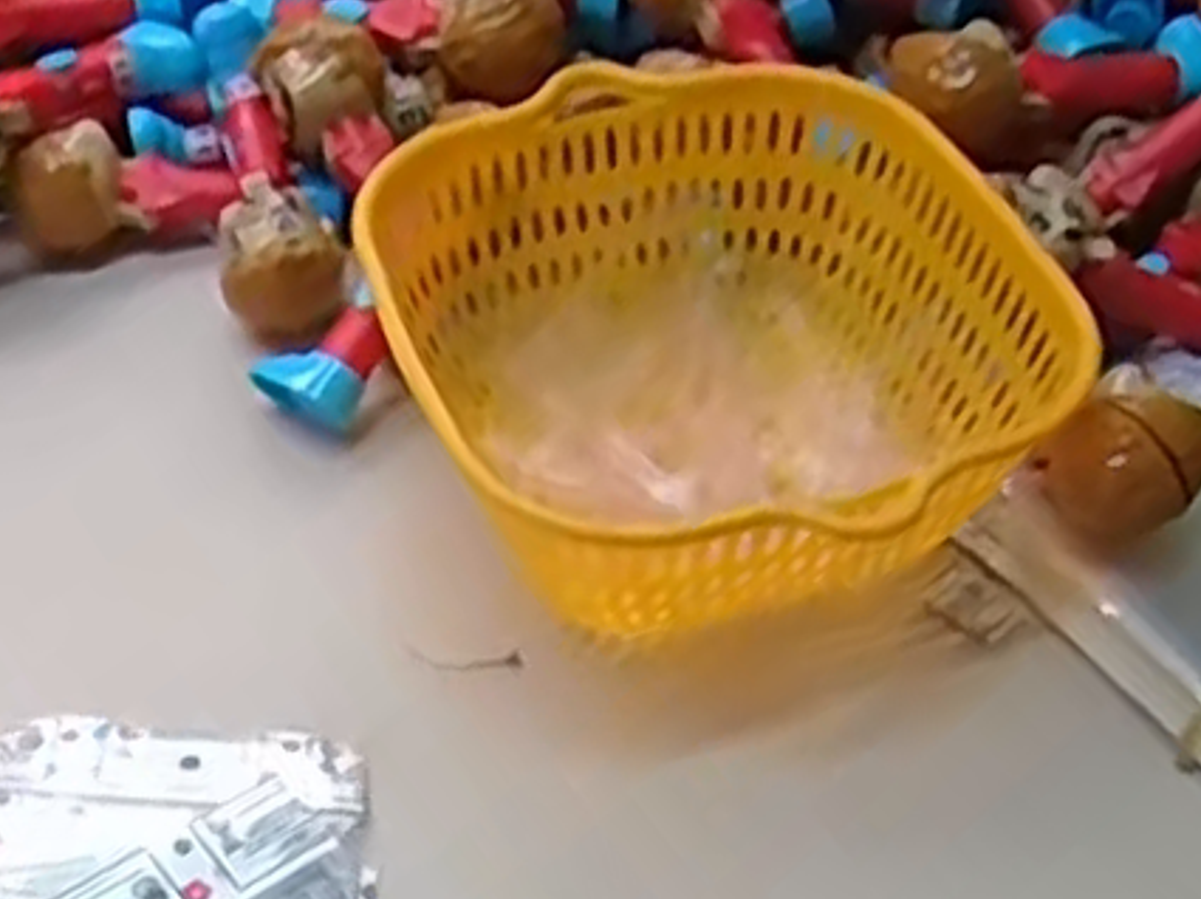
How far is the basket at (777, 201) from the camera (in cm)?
50.4
